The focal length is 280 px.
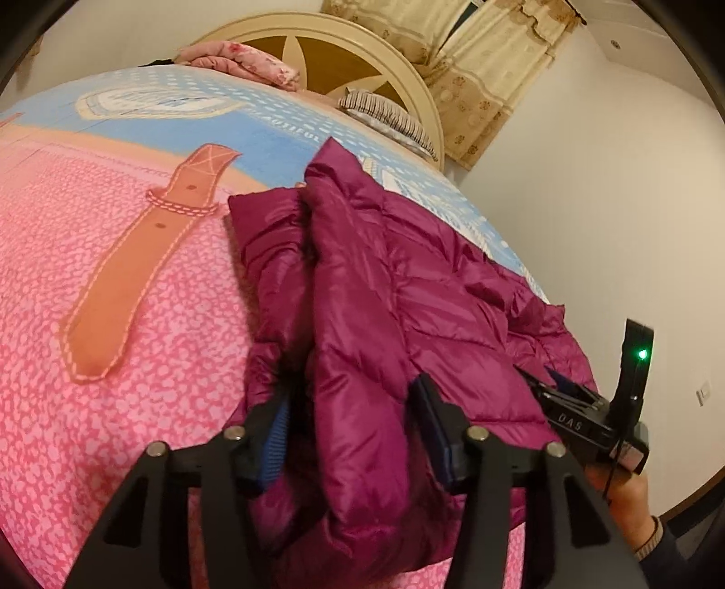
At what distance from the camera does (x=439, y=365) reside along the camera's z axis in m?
0.126

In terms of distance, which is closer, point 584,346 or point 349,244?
point 349,244

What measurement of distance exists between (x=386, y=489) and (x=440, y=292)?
113 millimetres

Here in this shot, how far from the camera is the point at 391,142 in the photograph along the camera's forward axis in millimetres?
1112

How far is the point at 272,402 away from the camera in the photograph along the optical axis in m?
0.090

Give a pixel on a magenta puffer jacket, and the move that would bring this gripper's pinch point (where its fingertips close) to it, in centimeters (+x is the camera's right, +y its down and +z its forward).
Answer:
[408, 290], offset (3.0, -4.4, 2.2)

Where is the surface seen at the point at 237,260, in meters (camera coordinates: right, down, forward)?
(-0.078, -0.031, 0.170)

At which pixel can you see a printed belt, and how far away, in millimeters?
(135,267), 123 millimeters

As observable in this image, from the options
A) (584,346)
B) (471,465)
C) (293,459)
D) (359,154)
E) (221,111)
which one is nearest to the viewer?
(471,465)

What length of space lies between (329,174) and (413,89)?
171.9cm

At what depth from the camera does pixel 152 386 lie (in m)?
0.095

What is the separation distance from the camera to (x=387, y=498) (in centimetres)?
7.9

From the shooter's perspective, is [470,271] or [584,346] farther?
[584,346]

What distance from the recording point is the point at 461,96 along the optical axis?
1.323 m

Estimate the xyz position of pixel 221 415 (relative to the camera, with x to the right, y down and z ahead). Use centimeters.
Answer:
(-5.9, 4.8, 10.6)

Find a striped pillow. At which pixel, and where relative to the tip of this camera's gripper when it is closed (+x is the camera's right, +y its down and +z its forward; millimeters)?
[384,113], offset (161, -1052, 1067)

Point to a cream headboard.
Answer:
(316, 32)

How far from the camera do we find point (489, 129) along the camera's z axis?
145.9 cm

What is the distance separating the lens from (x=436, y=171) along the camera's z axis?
121.4 centimetres

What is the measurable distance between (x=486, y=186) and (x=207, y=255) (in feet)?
7.214

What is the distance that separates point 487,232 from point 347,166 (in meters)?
0.764

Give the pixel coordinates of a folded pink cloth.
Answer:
(245, 59)
